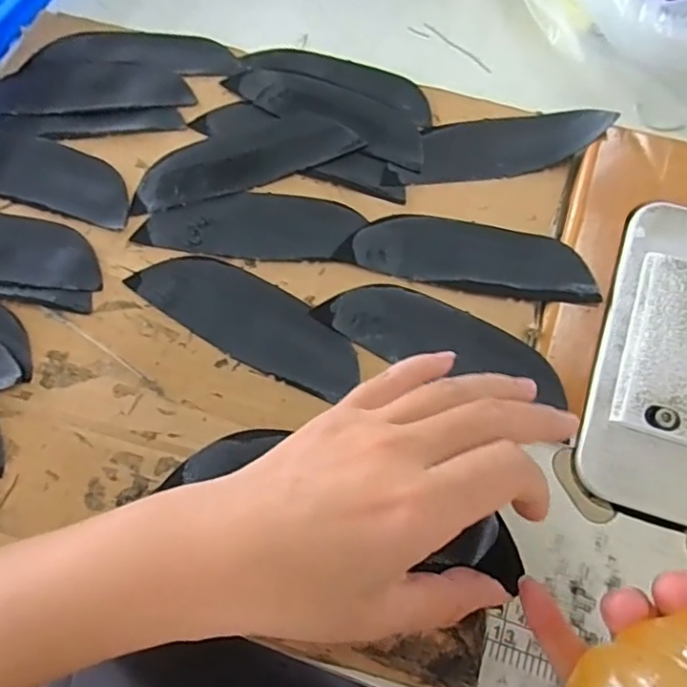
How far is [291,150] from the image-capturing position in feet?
1.26

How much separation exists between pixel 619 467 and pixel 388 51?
33.4 cm

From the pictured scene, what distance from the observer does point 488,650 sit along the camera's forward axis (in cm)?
26.9

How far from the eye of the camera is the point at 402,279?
1.124 feet

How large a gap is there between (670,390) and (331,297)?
0.19 m

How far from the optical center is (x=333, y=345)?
325mm

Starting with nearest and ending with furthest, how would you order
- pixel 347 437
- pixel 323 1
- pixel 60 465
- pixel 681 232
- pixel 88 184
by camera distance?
pixel 347 437, pixel 60 465, pixel 681 232, pixel 88 184, pixel 323 1

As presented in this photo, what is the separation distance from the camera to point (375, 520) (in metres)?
0.18

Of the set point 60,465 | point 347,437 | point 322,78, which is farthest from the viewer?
point 322,78

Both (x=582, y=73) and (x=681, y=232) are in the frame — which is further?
(x=582, y=73)

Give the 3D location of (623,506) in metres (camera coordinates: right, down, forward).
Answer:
(0.143, 0.083, 0.296)

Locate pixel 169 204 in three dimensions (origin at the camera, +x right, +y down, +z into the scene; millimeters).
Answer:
(-108, -86, 368)

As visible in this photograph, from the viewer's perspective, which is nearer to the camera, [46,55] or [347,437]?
[347,437]

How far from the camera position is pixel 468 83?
421mm

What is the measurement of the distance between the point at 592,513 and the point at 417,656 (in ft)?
0.37

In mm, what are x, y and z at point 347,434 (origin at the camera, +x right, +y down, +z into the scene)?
(2, 32, 203)

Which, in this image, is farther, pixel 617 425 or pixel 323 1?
pixel 323 1

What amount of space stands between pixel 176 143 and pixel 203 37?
107mm

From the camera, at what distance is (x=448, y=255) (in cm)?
34.9

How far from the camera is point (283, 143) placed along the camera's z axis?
0.39 meters

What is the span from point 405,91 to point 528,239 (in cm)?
14.2

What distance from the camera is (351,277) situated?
34.5 centimetres

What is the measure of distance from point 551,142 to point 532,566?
260 millimetres
